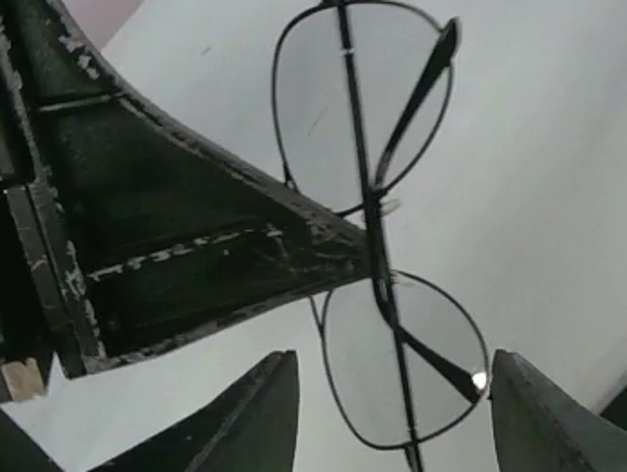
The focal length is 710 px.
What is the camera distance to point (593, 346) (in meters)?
0.40

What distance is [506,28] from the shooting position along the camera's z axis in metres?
0.53

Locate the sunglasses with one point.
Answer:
[376,212]

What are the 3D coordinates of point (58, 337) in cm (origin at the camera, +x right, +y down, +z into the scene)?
(-5.9, 2.4, 17.1)

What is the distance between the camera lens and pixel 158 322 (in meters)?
0.19

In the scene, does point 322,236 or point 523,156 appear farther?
point 523,156

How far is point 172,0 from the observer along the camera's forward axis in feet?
2.22

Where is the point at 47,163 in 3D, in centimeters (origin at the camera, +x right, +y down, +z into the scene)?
(-5.9, -1.6, 16.8)

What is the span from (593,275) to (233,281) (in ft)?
0.98

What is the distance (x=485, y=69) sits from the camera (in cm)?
51.6

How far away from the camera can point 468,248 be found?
460 millimetres

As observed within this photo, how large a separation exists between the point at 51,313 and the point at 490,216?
346 mm

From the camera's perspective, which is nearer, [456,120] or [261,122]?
[456,120]

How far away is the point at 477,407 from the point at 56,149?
1.029 feet

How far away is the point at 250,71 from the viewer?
0.60 m

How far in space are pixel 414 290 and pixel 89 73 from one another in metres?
0.33

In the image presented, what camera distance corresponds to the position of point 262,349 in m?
0.49

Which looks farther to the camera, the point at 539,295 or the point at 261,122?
the point at 261,122
